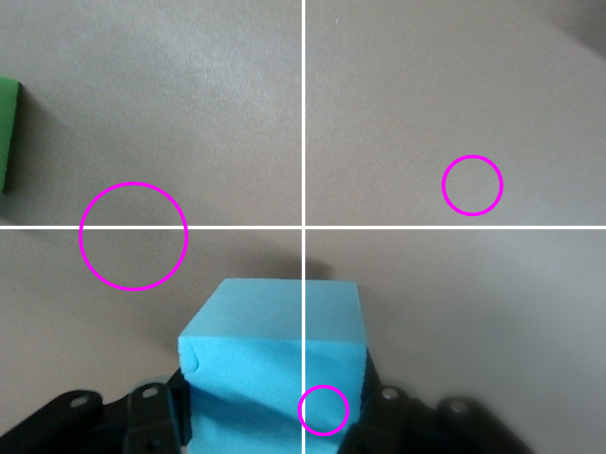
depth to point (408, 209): 7.2 inches
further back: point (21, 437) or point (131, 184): Point (131, 184)
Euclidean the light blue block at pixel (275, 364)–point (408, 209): 4.1 inches
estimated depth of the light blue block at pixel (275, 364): 4.6 inches
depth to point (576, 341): 7.4 inches
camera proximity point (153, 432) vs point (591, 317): Point (153, 432)
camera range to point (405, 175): 7.1 inches
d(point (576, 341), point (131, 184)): 9.6 inches
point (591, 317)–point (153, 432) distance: 8.1 inches
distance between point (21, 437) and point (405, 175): 6.7 inches
